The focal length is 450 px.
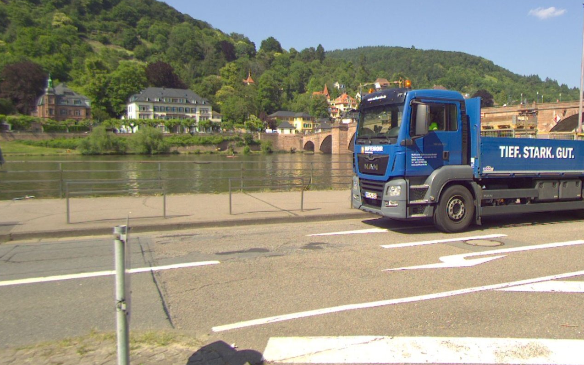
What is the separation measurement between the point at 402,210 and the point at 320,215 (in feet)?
9.45

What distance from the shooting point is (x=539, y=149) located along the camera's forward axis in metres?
10.4

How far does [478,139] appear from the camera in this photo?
967 cm

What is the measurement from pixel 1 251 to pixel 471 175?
8980mm

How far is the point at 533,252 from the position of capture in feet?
22.4

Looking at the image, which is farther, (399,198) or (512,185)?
(512,185)

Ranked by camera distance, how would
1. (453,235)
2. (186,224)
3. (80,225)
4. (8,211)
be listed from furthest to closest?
(8,211)
(186,224)
(80,225)
(453,235)

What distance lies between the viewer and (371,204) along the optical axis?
10260mm

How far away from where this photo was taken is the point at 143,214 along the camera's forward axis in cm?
1095

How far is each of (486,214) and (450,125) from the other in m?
3.18

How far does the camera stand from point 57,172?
14076 mm

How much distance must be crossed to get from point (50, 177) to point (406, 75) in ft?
34.8

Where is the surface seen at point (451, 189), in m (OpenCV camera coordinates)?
(3.47, 0.15, 9.48)

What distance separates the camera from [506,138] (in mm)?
9913

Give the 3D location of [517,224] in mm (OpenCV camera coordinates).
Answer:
(5097, 938, 9728)

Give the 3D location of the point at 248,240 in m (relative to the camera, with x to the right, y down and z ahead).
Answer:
(-0.78, 1.00, 8.49)

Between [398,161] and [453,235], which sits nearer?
[453,235]

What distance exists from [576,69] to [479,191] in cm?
993

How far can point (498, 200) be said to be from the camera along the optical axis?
9941mm

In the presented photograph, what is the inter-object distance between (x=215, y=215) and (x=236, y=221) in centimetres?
53

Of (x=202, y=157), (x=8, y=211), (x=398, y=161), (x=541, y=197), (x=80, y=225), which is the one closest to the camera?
(x=398, y=161)

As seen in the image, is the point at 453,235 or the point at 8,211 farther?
the point at 8,211

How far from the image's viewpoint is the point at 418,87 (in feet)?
30.3
